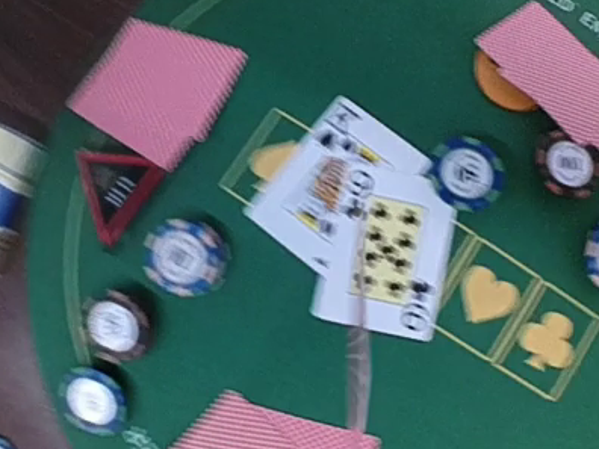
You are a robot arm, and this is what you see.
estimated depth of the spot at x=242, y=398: 275 mm
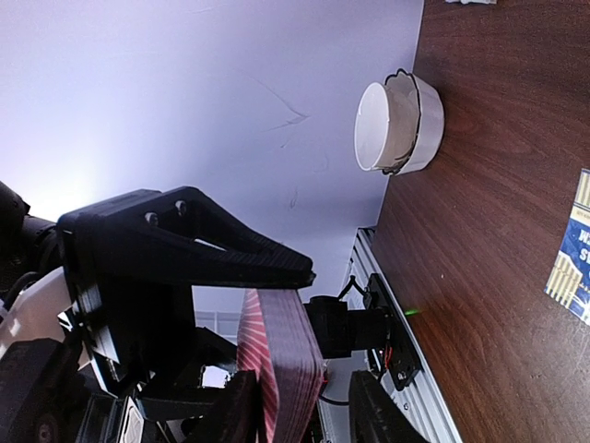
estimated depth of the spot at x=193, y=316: 175 mm
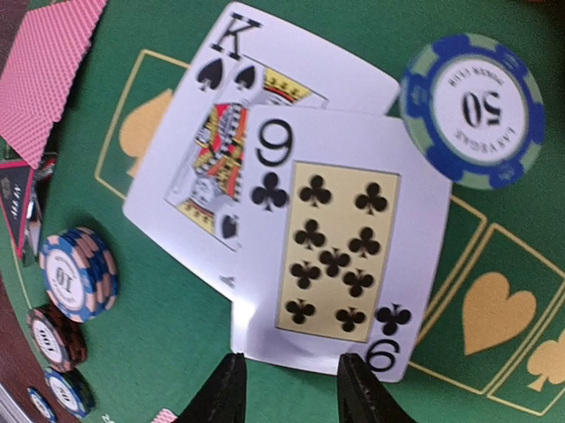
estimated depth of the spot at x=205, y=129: 92 mm
